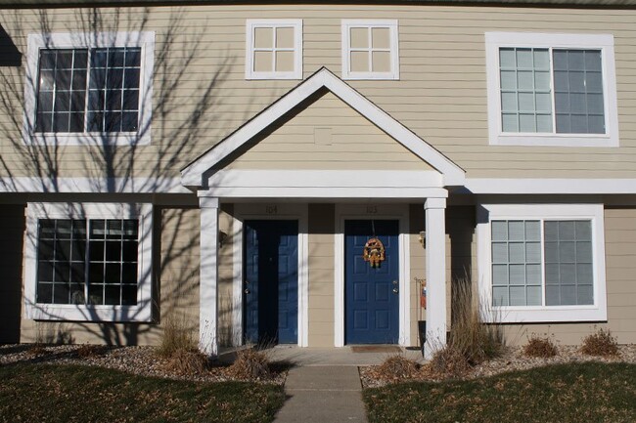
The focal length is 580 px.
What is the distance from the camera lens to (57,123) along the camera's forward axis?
1062 centimetres

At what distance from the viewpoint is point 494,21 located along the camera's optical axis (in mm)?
10641

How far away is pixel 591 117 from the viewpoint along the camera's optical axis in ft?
34.8

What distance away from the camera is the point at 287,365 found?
902cm

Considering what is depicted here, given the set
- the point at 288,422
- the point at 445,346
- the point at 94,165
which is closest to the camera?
the point at 288,422

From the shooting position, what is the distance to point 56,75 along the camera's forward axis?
1070cm

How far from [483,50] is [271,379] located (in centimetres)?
685

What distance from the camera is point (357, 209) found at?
10.6 metres

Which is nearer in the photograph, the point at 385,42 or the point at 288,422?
the point at 288,422

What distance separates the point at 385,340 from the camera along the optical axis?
414 inches

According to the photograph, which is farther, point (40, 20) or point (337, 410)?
point (40, 20)

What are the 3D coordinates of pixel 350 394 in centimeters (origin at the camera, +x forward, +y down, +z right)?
(774, 242, 43)

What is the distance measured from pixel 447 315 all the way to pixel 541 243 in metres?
2.12

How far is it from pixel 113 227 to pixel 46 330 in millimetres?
2206

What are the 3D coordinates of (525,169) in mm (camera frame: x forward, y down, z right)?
(10352, -746, 3685)

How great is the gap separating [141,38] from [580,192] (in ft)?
27.3

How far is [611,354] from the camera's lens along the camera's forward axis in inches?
371

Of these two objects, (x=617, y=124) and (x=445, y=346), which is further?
(x=617, y=124)

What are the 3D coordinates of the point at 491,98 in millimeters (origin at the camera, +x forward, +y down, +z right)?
(10500, -2040, 3122)

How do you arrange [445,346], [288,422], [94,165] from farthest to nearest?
[94,165]
[445,346]
[288,422]

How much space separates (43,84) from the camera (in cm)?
1072

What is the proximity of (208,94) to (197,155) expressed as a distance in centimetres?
114

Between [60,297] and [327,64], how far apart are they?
639cm
